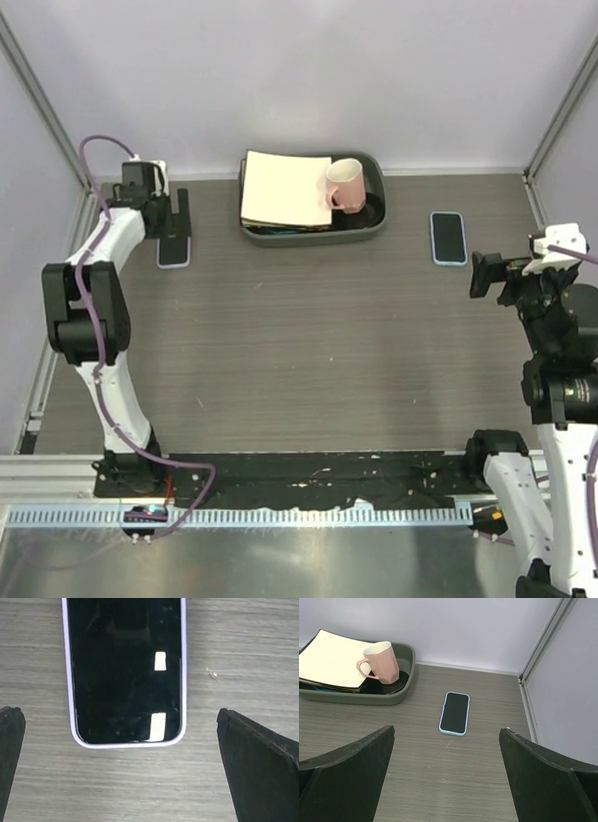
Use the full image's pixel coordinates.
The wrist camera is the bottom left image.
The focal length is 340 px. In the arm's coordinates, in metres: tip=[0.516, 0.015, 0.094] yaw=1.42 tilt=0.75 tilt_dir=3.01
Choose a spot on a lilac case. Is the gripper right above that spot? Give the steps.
Lilac case: at (124, 630)
Spot straight below the gripper: (123, 688)
Error right in the picture ≈ 0.001 m
Error up in the picture ≈ 0.038 m
Picture right, in the arm's axes = (cos(yaw), sin(yaw)) = (cos(1.42), sin(1.42)) = (0.150, 0.989)
Picture up, in the arm's axes = (-sin(yaw), cos(yaw)) = (-0.989, 0.150)
Move = error right · picture right + error up · picture up = 0.001 · (0.150, 0.989) + 0.038 · (-0.989, 0.150) = (-0.037, 0.007) m
New position = tip + move = (0.516, 0.015) + (-0.037, 0.007) = (0.479, 0.022) m
Distance to move = √((-0.037)² + 0.007²) = 0.038 m
Lined up (within 0.02 m)? 0.038 ≥ 0.02, so no
